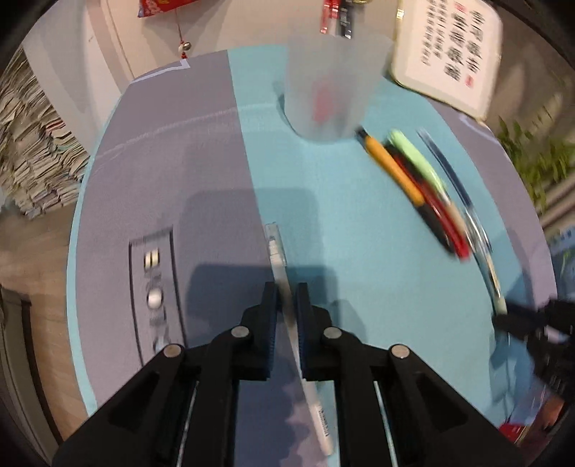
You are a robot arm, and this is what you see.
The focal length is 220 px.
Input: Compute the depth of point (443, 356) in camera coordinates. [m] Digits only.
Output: 0.106
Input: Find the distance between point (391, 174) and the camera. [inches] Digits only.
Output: 5.9
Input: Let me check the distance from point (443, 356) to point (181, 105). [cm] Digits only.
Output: 31.8
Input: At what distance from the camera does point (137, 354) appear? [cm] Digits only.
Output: 10.0
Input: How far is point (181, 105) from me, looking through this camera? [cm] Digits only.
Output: 18.3
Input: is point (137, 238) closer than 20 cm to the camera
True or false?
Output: True
